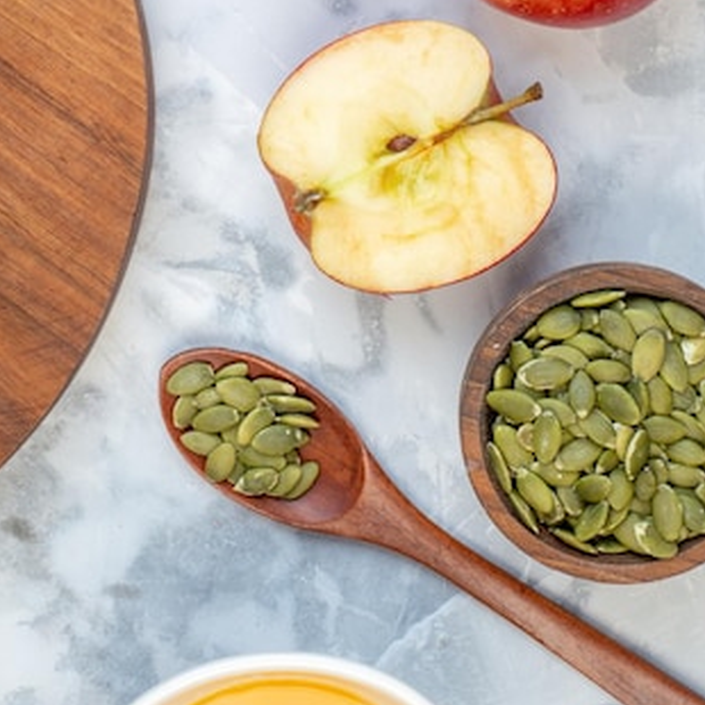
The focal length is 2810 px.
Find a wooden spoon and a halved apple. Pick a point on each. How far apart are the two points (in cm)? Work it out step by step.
Wooden spoon: at (424, 542), depth ~ 77.4 cm
Halved apple: at (405, 158), depth ~ 73.4 cm
Gap in the image plane ~ 10.7 cm
Depth gap = 77.4 - 73.4 = 4.0 cm
Distance = sqrt(gap in the image plane**2 + depth gap**2) = sqrt(10.7**2 + 4.0**2) = 11.4 cm
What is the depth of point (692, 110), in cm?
78.4
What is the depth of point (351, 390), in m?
0.789
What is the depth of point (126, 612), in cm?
78.8
